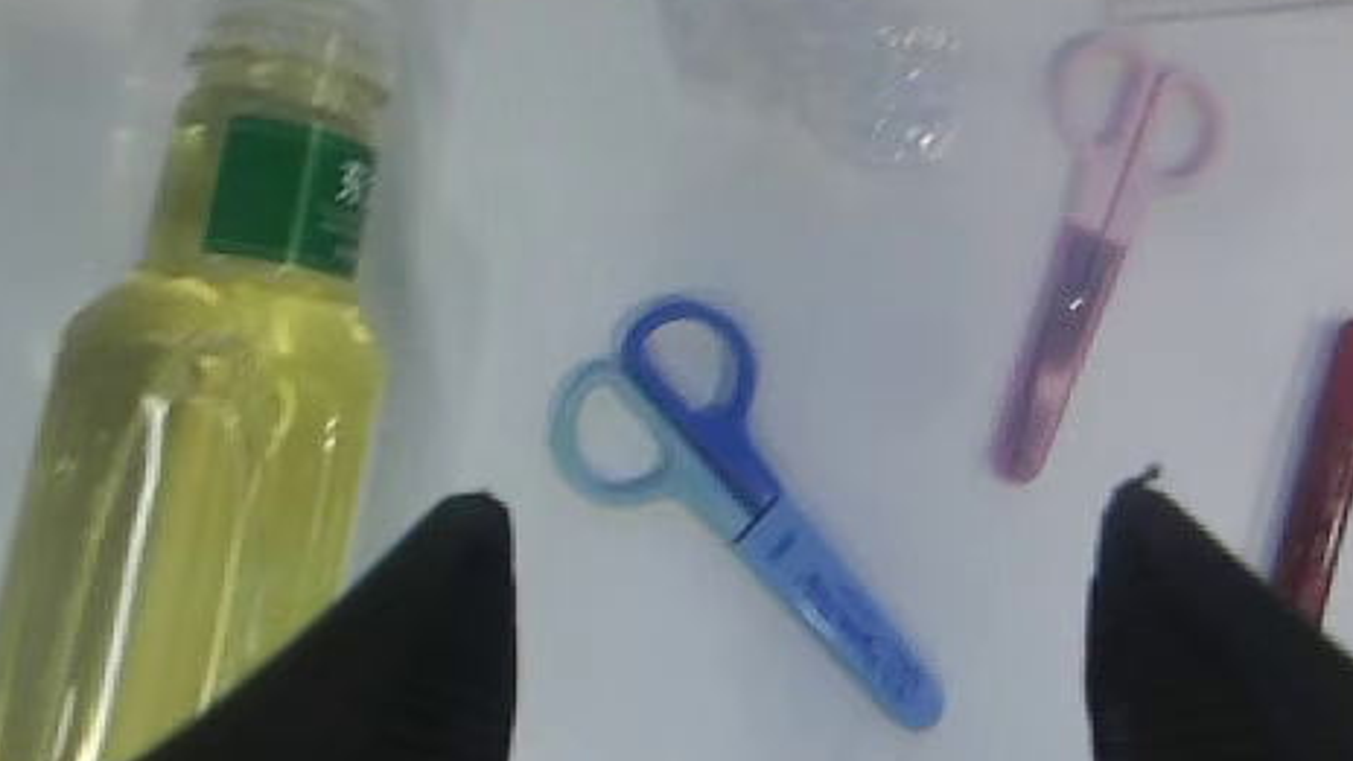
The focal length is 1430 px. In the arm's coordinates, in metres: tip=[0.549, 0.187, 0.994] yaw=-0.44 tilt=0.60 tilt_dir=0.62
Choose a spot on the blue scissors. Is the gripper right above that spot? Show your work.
Blue scissors: at (750, 508)
Where the gripper would land: (485, 481)
Gap right in the picture ≈ 0.062 m
Gap up in the picture ≈ -0.006 m
Picture right, in the arm's axes = (cos(yaw), sin(yaw)) = (cos(-0.44), sin(-0.44)) = (0.905, -0.426)
Picture up, in the arm's axes = (-sin(yaw), cos(yaw)) = (0.426, 0.905)
Move = gap right * picture right + gap up * picture up = 0.062 * (0.905, -0.426) + (-0.006) * (0.426, 0.905) = (0.054, -0.032) m
Goal = tip + move = (0.549, 0.187) + (0.054, -0.032) = (0.603, 0.155) m
Length of the move = sqrt(0.054^2 + (-0.032)^2) = 0.063 m
Lined up (within 0.02 m)? 0.063 >= 0.02, so no
